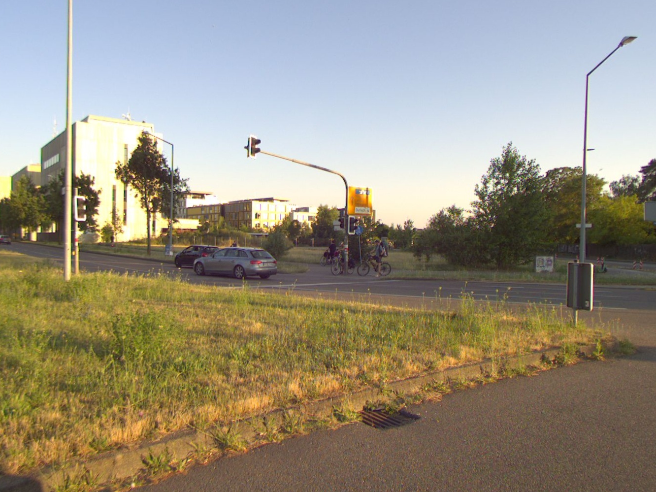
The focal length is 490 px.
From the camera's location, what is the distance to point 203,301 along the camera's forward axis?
31.9 ft

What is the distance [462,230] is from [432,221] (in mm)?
2089

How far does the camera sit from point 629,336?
8.63 metres

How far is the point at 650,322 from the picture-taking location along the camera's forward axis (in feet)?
34.4

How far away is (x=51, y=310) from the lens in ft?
26.4

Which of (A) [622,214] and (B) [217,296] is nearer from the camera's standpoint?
(B) [217,296]

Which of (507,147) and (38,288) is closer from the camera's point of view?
(38,288)

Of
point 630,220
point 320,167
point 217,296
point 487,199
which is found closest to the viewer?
point 217,296

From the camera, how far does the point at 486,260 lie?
109ft

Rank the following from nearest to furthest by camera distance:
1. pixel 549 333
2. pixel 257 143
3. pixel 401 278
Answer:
pixel 549 333 < pixel 257 143 < pixel 401 278

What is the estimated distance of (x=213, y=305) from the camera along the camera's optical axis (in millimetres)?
9369

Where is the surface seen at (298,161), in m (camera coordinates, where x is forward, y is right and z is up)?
(23.86, -1.50, 3.99)

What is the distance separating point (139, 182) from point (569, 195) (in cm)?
6648

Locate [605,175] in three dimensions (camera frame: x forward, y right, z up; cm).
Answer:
(8081, 4333, 1067)

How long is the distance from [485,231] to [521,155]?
201 inches

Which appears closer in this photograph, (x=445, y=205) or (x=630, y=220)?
(x=445, y=205)

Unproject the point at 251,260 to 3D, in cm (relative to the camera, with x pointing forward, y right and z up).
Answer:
(2109, -337, -61)

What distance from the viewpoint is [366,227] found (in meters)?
34.6

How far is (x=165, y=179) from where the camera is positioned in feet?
145

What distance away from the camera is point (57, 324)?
22.7ft

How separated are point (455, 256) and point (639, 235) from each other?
4846 cm

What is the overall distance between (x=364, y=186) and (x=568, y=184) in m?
64.3

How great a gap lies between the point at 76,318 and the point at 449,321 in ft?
19.6
